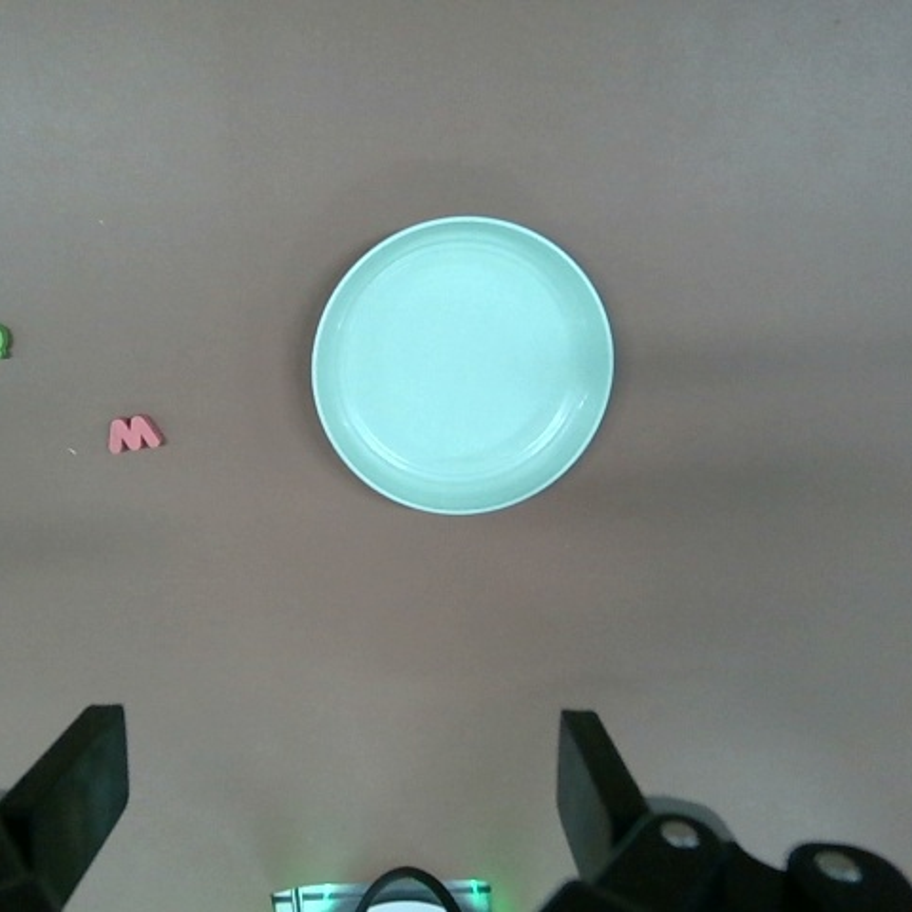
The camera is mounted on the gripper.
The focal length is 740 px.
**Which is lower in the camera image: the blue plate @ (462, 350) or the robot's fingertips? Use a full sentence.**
The robot's fingertips are lower in the camera image.

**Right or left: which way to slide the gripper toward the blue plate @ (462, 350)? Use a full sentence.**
From the hand's current position, the blue plate @ (462, 350) is to the right.

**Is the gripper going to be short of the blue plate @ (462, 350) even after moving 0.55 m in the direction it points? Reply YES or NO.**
NO.

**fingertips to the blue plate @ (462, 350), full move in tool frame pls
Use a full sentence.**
Move 0.058 m to the right, 0.094 m up and 0.347 m forward.

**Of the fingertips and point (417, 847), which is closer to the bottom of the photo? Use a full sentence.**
Point (417, 847) is closer to the bottom edge than the fingertips.

